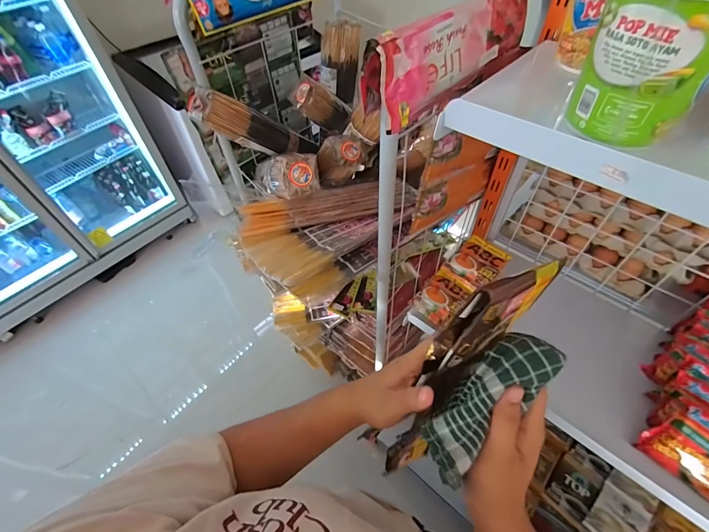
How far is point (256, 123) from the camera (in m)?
0.678
